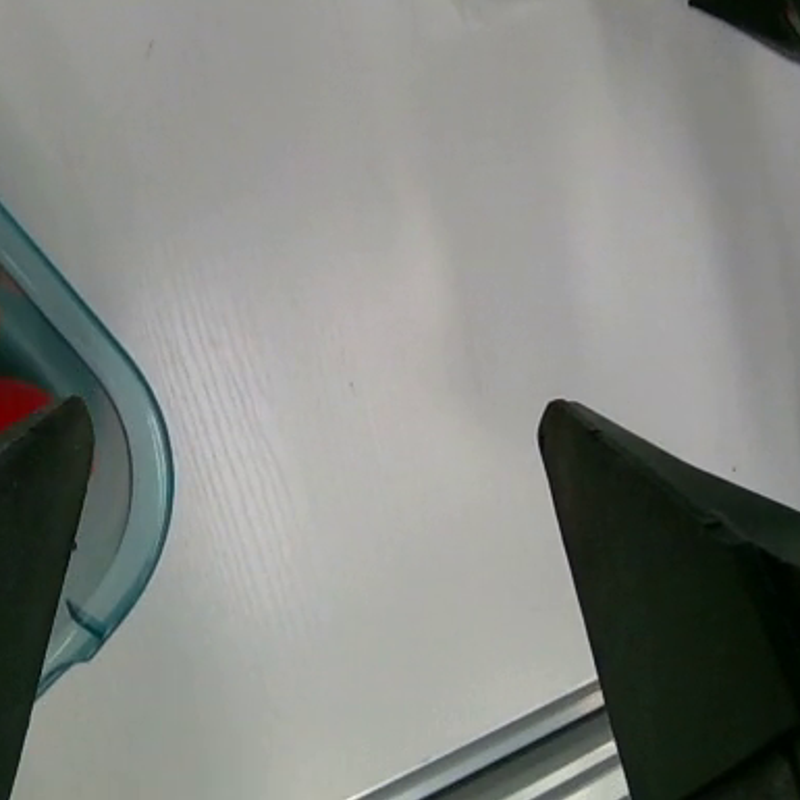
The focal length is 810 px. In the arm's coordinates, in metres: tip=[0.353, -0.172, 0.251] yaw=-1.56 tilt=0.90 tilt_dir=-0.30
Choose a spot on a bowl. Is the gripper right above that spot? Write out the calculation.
Bowl: at (125, 433)
Going straight down, the gripper lands at: (134, 339)
Offset right in the image ≈ -0.014 m
Offset up in the image ≈ -0.029 m
Image right, in the arm's axes = (cos(yaw), sin(yaw)) = (cos(-1.56), sin(-1.56)) = (0.011, -1.000)
Image up, in the arm's axes = (-sin(yaw), cos(yaw)) = (1.000, 0.011)
Move = offset right * image right + offset up * image up = -0.014 * (0.011, -1.000) + (-0.029) * (1.000, 0.011) = (-0.029, 0.014) m
New position = tip + move = (0.353, -0.172) + (-0.029, 0.014) = (0.324, -0.158) m
Distance to move = sqrt((-0.029)^2 + 0.014^2) = 0.032 m
Lined up (within 0.02 m)? 0.032 >= 0.02, so no
